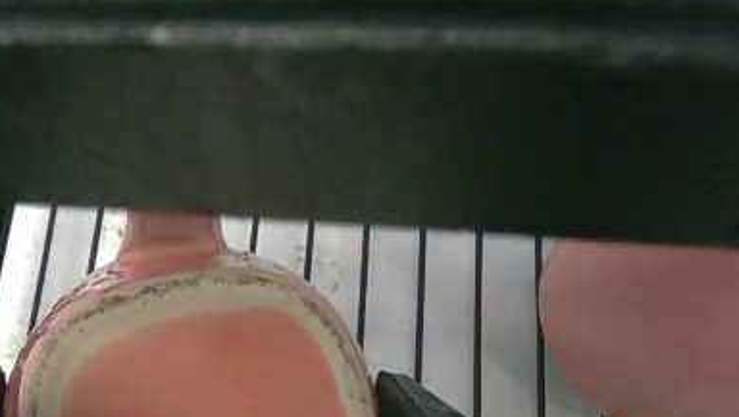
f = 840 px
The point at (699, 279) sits 18.5 centimetres from the camera.
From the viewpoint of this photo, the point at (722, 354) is 19.6 centimetres away.
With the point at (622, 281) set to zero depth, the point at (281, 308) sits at -10.6 centimetres.
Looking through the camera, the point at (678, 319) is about 19.6 centimetres away.
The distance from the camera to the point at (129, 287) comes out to 9.7 centimetres.
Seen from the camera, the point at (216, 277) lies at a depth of 10.0 centimetres.
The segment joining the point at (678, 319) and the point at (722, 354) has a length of 1.2 centimetres.
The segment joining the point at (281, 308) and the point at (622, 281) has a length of 12.6 centimetres.
